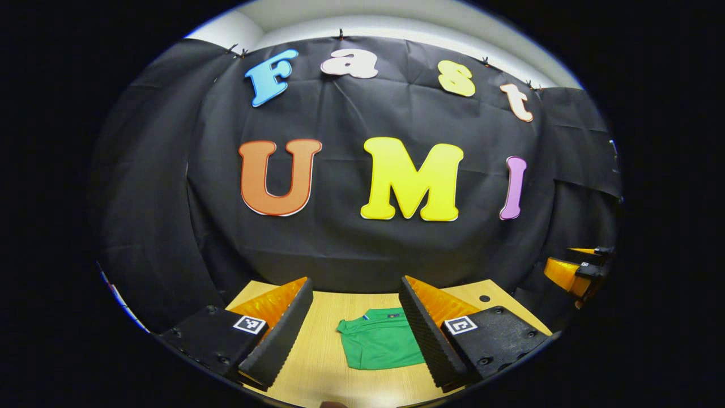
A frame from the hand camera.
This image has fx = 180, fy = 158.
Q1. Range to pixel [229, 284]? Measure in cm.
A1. Around 53.0cm.

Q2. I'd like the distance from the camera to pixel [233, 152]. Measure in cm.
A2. Roughly 44.5cm.

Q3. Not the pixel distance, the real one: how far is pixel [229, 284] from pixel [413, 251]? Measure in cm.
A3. Somewhere around 73.7cm.

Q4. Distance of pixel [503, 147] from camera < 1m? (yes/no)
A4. Yes

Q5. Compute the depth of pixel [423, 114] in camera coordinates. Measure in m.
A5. Looks like 0.441m.

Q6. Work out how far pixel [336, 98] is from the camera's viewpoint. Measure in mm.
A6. About 439mm.

